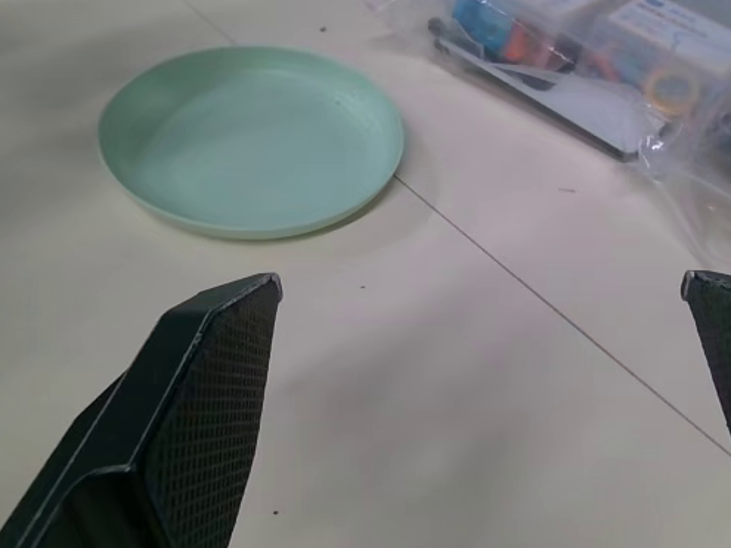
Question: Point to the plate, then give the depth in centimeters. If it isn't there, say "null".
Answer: [250, 136], 39.8 cm

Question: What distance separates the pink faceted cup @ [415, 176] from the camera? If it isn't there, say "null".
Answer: null

